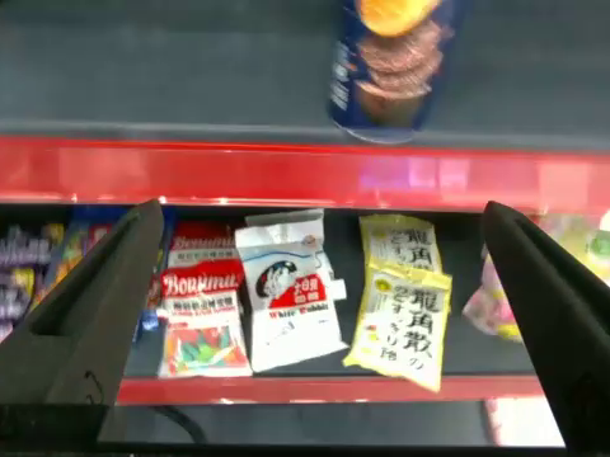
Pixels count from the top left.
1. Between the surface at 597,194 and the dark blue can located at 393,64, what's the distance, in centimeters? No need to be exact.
Just about 17 cm.
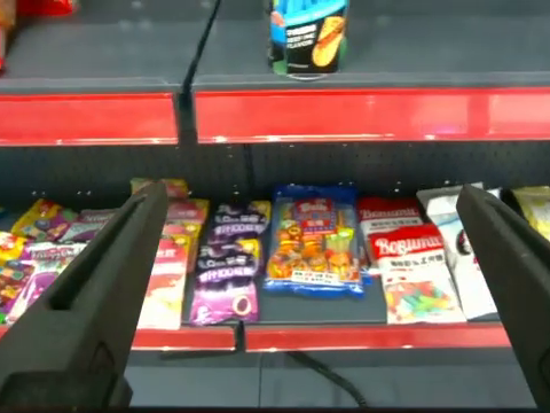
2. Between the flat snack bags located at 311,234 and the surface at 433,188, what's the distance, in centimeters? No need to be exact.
Just about 29 cm.
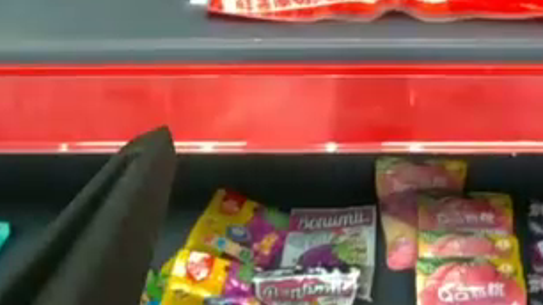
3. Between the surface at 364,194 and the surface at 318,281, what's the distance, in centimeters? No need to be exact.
Just about 15 cm.
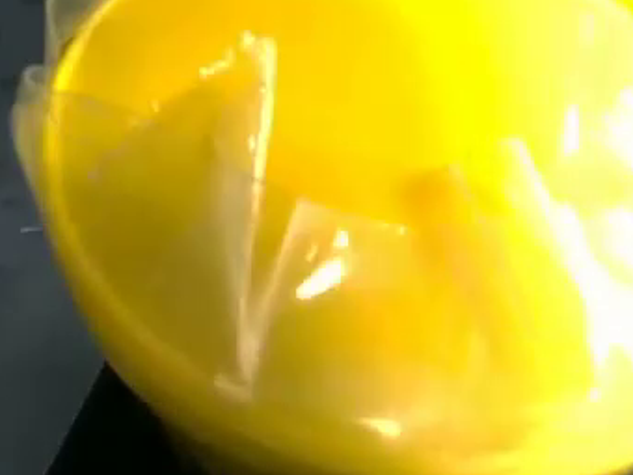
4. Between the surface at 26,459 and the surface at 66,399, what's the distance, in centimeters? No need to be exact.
Just about 3 cm.
